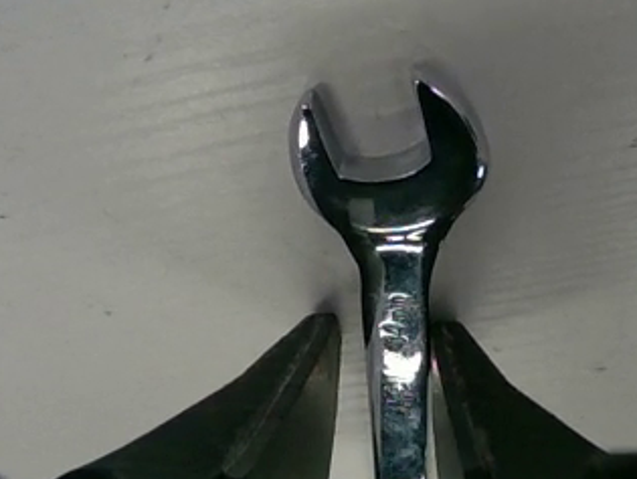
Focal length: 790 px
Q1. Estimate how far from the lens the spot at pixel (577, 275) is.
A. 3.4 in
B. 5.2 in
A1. B

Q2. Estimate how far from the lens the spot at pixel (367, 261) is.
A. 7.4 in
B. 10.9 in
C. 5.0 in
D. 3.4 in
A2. C

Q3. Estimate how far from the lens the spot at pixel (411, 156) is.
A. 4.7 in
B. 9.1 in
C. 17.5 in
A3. A

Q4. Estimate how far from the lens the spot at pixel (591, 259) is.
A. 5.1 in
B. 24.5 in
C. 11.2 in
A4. A

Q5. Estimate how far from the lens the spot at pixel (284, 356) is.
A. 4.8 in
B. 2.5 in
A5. A

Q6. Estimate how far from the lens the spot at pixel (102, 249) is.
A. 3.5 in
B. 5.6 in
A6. B

